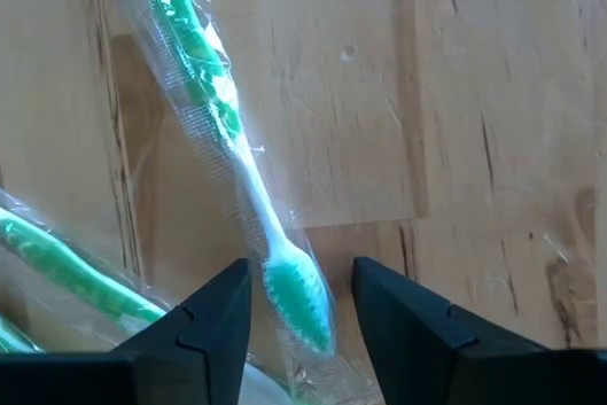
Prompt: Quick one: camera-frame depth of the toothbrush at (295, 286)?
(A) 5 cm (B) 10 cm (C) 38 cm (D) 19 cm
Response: B

